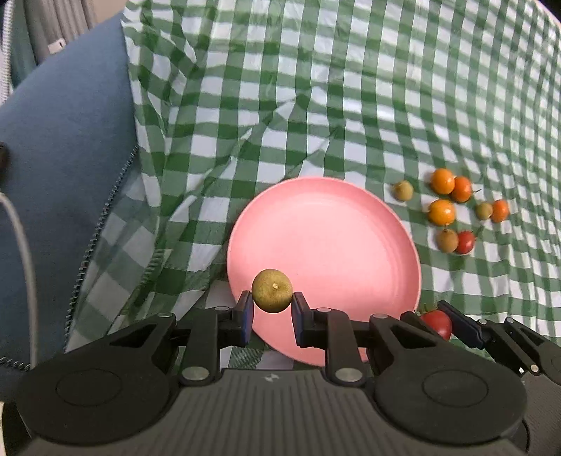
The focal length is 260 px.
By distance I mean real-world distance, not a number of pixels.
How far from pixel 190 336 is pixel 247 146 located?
0.283 metres

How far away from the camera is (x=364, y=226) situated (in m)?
0.278

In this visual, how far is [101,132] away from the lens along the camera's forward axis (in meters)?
0.193

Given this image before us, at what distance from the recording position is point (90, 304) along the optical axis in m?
0.175

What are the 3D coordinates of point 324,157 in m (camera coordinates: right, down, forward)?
(0.068, -0.102, 0.330)

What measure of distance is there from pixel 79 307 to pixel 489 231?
20.72 inches

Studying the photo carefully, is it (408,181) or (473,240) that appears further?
(408,181)

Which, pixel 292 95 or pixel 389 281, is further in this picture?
pixel 292 95

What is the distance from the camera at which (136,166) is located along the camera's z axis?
0.266 meters

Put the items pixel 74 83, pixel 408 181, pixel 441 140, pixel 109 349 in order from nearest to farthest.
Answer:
pixel 109 349
pixel 74 83
pixel 408 181
pixel 441 140

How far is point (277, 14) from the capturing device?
327 millimetres

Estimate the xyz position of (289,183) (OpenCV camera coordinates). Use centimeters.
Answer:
(1.6, -5.3, 27.4)

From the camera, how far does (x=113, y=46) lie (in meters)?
0.198

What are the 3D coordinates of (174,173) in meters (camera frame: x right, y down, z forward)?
(-0.115, -0.070, 0.282)

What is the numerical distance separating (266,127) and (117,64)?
21.0 centimetres

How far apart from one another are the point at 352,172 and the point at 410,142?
0.142 m

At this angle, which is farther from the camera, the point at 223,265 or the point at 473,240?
the point at 473,240

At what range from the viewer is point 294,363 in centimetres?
21.2

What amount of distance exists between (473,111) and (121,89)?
613 mm

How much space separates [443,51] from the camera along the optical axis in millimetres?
340

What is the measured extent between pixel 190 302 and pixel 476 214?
1.358 feet

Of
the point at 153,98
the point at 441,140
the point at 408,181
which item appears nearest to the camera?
the point at 153,98

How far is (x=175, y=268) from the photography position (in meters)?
0.241
